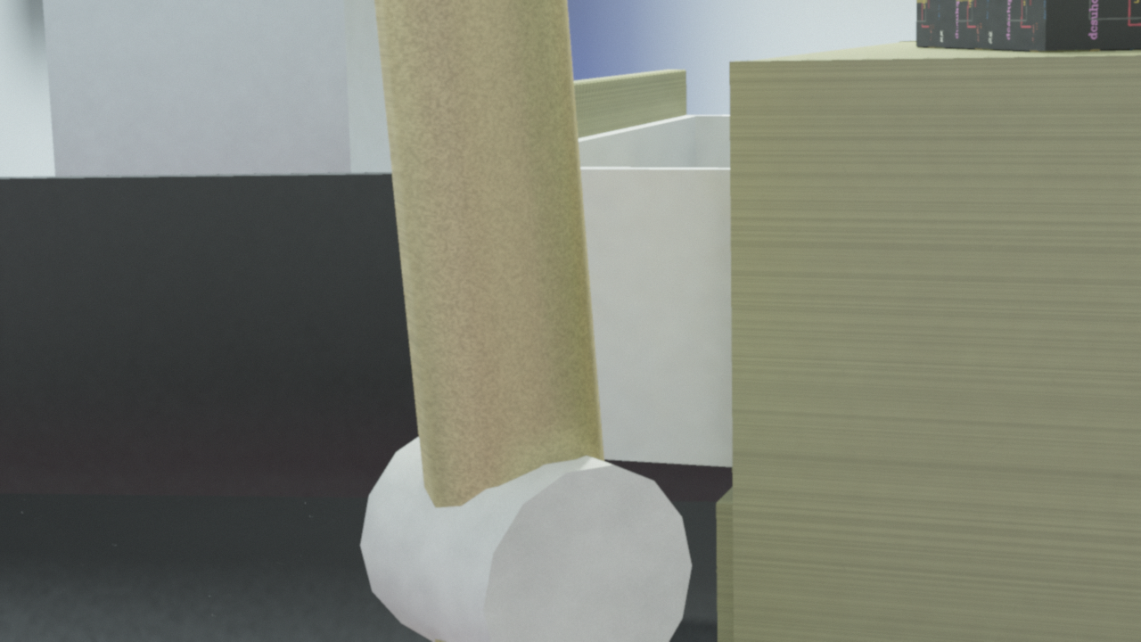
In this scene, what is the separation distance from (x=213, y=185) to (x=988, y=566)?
964 millimetres

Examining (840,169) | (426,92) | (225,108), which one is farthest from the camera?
(225,108)

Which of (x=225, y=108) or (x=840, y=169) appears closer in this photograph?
(x=840, y=169)

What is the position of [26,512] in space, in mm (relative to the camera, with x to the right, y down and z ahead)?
(-412, 145, 1361)

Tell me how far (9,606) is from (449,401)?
2.080 ft

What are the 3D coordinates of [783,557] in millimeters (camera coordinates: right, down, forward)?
(84, 94, 713)

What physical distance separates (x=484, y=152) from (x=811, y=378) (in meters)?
0.181

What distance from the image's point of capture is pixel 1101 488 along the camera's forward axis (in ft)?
2.192

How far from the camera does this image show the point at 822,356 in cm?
69.4

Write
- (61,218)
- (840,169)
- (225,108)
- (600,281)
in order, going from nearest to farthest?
1. (840,169)
2. (600,281)
3. (61,218)
4. (225,108)

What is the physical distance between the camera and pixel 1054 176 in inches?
25.80

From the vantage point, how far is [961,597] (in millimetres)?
692

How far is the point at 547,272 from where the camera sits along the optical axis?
0.601 meters

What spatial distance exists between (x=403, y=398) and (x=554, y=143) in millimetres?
939

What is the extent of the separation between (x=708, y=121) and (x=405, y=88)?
53.4 cm

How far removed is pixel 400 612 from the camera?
0.658 meters

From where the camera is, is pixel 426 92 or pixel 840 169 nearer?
pixel 426 92

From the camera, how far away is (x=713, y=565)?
1.189 metres

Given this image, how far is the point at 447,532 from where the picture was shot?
0.613m

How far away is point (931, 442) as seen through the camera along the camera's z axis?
2.250ft

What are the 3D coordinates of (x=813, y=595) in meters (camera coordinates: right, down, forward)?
(0.096, 0.108, 0.711)

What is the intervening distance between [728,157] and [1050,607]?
1.576 feet

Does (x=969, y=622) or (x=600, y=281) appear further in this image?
(x=600, y=281)
